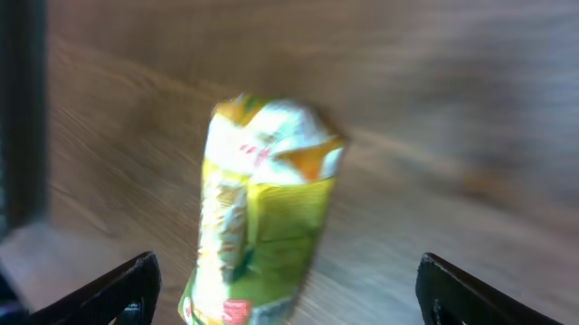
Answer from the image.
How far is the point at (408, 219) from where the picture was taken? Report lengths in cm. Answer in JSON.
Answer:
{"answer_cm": 13.2}
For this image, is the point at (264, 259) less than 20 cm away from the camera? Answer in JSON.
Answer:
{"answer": true}
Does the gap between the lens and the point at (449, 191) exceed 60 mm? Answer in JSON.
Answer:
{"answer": true}
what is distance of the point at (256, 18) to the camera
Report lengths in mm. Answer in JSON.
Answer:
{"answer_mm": 163}
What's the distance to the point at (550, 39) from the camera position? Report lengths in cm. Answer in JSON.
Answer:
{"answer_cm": 10.0}
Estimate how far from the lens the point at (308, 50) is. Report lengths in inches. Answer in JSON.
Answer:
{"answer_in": 5.9}
